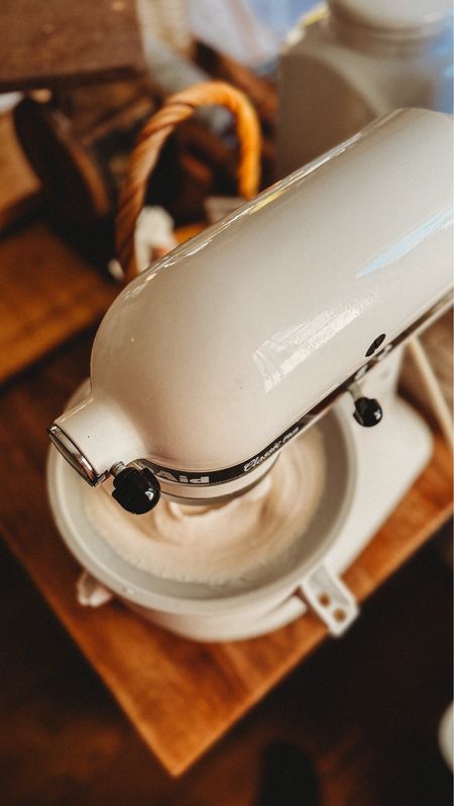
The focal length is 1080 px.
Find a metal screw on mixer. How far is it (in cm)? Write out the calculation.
Position in the image: (135, 488)
Edges: (114, 464), (152, 508)
Apparent span = sqrt((152 - 114)^2 + (508 - 464)^2) = 58 px
True span: about 3.6 cm
Distance from the camera = focal length * true span / apparent span = 1080 * 3.6 / 58 = 67.0 cm
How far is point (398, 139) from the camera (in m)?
0.69
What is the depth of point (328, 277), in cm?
64.4
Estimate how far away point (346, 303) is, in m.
0.65
